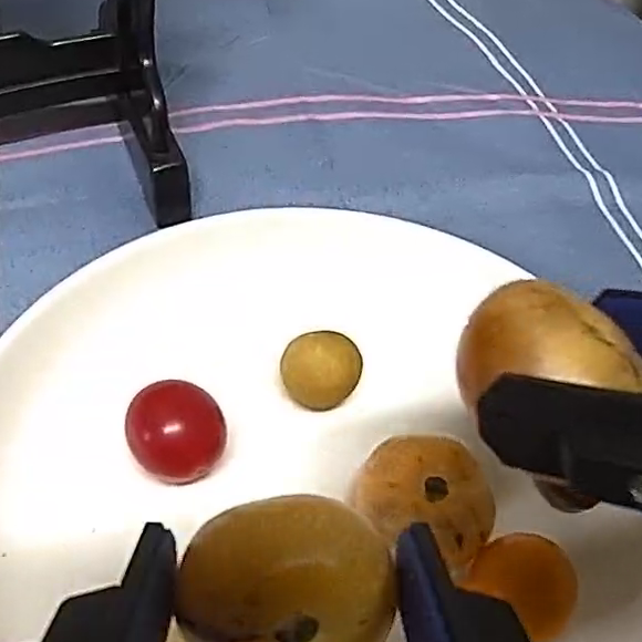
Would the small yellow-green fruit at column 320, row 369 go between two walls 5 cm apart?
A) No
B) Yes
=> B
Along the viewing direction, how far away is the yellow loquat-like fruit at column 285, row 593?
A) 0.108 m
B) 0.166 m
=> A
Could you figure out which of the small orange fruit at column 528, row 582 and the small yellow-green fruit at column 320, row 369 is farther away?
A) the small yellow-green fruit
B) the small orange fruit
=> A
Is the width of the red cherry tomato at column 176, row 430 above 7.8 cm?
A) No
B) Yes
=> A
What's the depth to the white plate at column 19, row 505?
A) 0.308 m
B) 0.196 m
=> B
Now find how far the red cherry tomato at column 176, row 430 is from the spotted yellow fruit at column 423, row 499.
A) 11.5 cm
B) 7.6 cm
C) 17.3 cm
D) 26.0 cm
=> B
